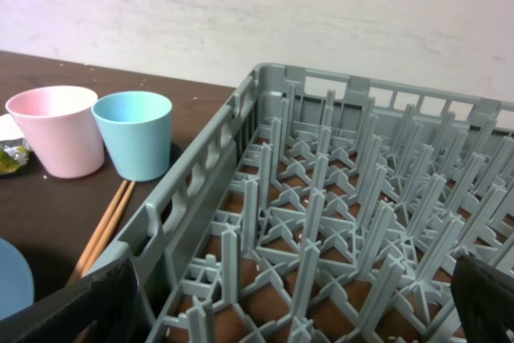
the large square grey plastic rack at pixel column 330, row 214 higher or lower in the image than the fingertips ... Higher
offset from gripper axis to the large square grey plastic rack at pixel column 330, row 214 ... 38 mm right, 115 mm down
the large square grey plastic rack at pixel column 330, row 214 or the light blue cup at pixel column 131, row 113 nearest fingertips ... The large square grey plastic rack
